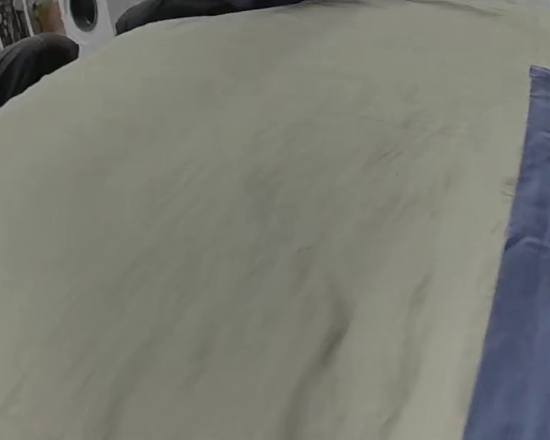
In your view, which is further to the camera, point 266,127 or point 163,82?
point 163,82

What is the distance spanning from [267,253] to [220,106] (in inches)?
8.03

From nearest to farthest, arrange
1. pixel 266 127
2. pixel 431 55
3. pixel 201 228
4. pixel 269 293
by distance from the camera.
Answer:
pixel 269 293
pixel 201 228
pixel 266 127
pixel 431 55

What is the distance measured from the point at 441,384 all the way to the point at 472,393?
1.3cm

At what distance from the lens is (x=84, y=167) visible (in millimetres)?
338

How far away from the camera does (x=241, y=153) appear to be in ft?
0.94

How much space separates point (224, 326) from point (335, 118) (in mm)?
191

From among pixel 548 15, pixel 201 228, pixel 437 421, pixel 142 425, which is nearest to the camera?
pixel 437 421

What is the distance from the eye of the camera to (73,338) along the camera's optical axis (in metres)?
0.19

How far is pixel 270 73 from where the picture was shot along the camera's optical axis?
411 millimetres

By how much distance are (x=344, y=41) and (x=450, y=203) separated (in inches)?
13.47

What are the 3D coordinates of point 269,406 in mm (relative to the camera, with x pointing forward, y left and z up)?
(141, 5, -68)

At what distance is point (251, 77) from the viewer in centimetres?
41.0

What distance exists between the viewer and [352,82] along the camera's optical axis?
0.36m

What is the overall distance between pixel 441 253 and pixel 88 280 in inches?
7.57

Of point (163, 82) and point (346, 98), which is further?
point (163, 82)

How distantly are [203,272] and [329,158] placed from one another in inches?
4.37

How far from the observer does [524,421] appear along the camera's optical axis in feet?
0.36

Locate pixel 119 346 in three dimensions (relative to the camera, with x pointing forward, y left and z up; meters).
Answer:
(0.181, 0.077, -0.053)

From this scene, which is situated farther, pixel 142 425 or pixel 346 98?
pixel 346 98

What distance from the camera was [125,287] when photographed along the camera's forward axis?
0.688 ft

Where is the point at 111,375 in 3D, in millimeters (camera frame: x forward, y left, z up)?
(169, 78, -63)

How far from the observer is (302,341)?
0.524ft
